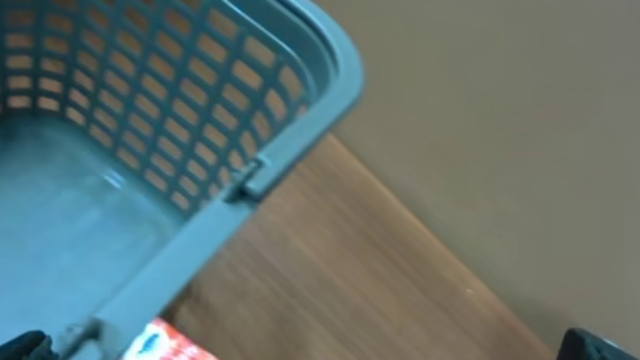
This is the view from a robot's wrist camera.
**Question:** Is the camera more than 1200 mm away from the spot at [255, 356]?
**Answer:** no

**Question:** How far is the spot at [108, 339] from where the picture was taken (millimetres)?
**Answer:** 161

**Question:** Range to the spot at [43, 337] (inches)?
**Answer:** 3.6

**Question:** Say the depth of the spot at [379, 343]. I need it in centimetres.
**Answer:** 54.5

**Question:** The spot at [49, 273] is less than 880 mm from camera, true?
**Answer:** yes

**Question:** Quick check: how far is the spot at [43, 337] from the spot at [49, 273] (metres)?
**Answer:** 0.365

